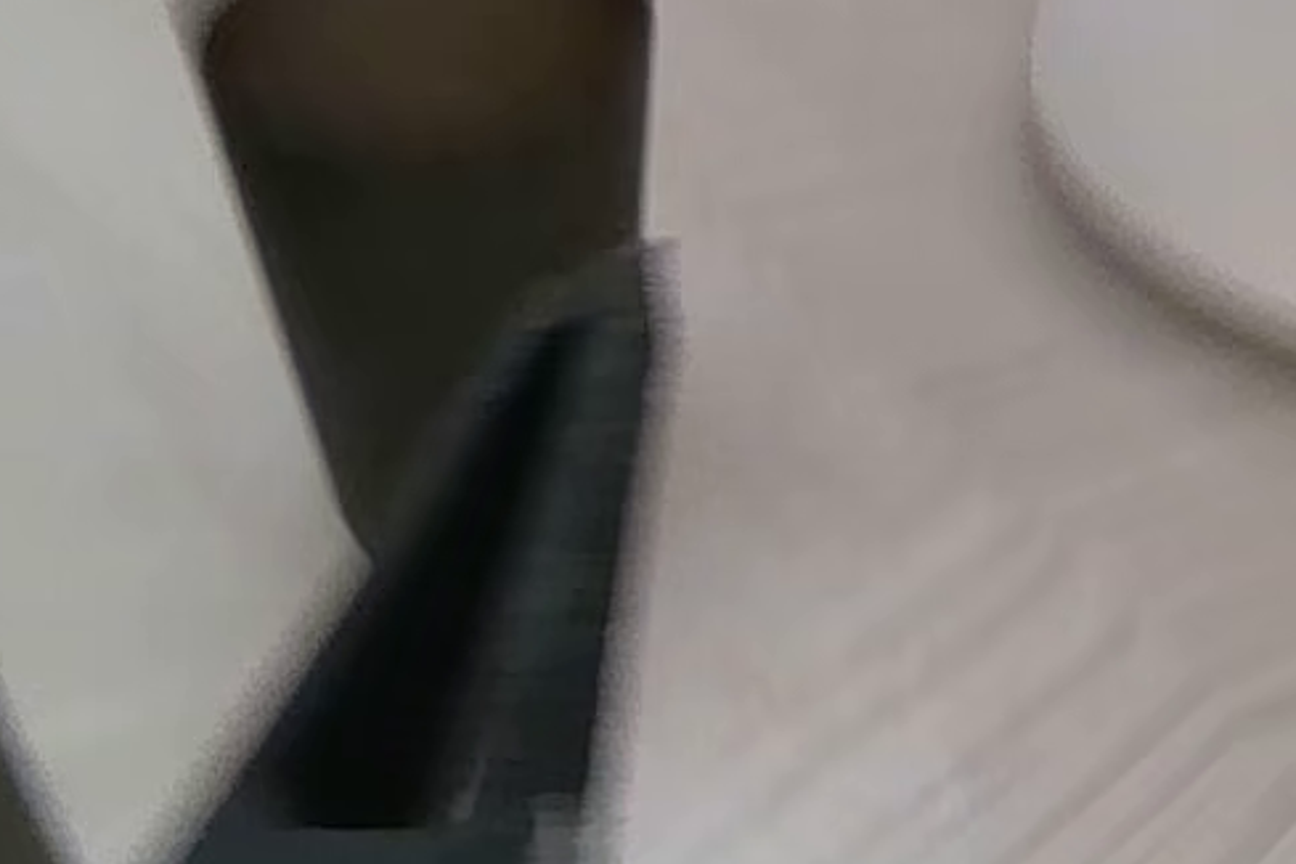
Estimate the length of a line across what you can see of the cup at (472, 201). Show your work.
Physical size ≈ 7.2 cm
Edges: (266, 268), (642, 147)
Apparent size = √((642 - 266)² + (268 - 147)²) = 395 px
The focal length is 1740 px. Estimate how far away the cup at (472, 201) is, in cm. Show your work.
Depth = focal length · physical size / apparent size = 1740 · 7.2 / 395 = 31.7 cm
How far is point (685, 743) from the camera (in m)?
0.34
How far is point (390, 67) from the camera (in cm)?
34.8
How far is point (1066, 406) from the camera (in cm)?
41.3
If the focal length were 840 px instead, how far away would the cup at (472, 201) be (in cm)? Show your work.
Depth = focal length · physical size / apparent size = 840 · 7.2 / 395 = 15.3 cm
